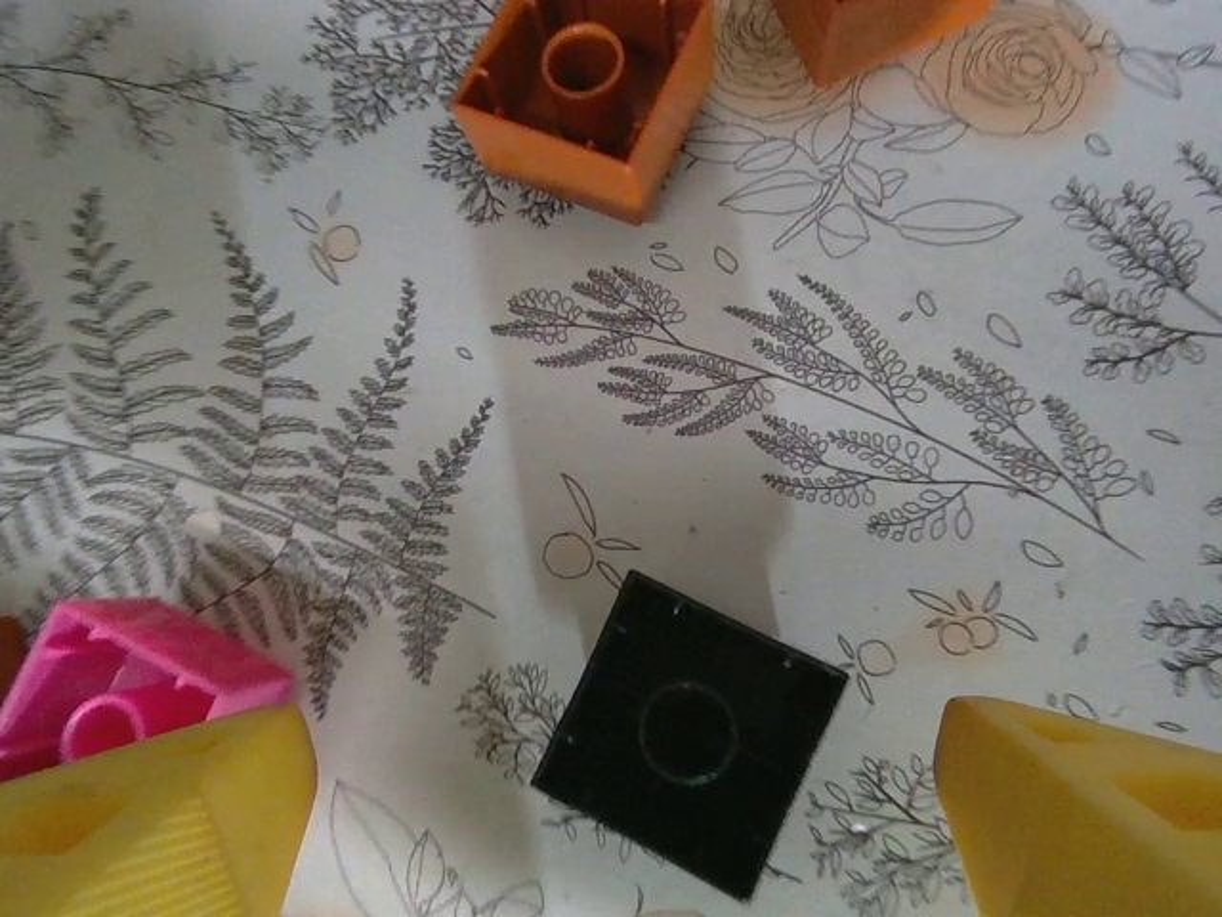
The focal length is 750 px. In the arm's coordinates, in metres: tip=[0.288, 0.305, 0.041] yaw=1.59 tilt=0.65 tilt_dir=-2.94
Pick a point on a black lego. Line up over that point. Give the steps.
Black lego: at (692, 730)
Going straight down, the gripper lands at: (630, 735)
Error right in the picture ~ 0.008 m
Error up in the picture ~ 0.001 m
Picture right, in the arm's axes = (cos(yaw), sin(yaw)) = (cos(1.59), sin(1.59)) = (-0.019, 1.000)
Picture up, in the arm's axes = (-sin(yaw), cos(yaw)) = (-1.000, -0.019)
Move = error right * picture right + error up * picture up = 0.008 * (-0.019, 1.000) + 0.001 * (-1.000, -0.019) = (-0.001, 0.008) m
New position = tip + move = (0.288, 0.305) + (-0.001, 0.008) = (0.287, 0.313) m
Distance to move = sqrt((-0.001)**2 + 0.008**2) = 0.008 m
Lined up to begin with (within 0.02 m)? 0.008 < 0.02, so yes
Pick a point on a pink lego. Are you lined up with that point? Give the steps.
Pink lego: at (115, 690)
Going straight down, the gripper lands at: (630, 735)
Error right in the picture ~ -0.084 m
Error up in the picture ~ 0.005 m
Picture right, in the arm's axes = (cos(yaw), sin(yaw)) = (cos(1.59), sin(1.59)) = (-0.019, 1.000)
Picture up, in the arm's axes = (-sin(yaw), cos(yaw)) = (-1.000, -0.019)
Move = error right * picture right + error up * picture up = -0.084 * (-0.019, 1.000) + 0.005 * (-1.000, -0.019) = (-0.003, -0.084) m
New position = tip + move = (0.288, 0.305) + (-0.003, -0.084) = (0.285, 0.221) m
Distance to move = sqrt((-0.003)**2 + (-0.084)**2) = 0.084 m
Lined up (within 0.02 m)? 0.084 >= 0.02, so no
